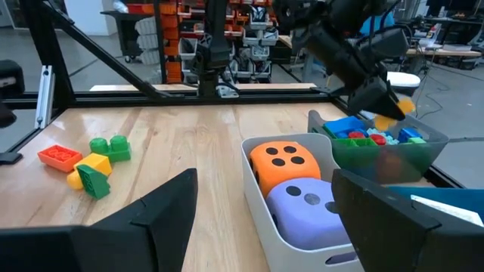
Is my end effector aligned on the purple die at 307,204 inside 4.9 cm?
No
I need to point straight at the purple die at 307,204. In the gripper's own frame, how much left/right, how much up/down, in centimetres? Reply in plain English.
The alignment correction needed for the purple die at 307,204 in the end effector's frame is 5.3 cm right and 9.2 cm down.
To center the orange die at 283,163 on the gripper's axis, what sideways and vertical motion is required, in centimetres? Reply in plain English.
In the tool frame, pointing the fingers straight at the orange die at 283,163 calls for a shift of 3.9 cm right and 8.1 cm down.
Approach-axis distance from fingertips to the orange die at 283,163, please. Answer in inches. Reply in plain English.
In the gripper's forward direction, the gap from the tips to the orange die at 283,163 measures 7.0 in.
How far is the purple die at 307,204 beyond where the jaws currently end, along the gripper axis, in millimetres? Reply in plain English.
For the fingertips to be even with the purple die at 307,204, the arm must advance 109 mm.
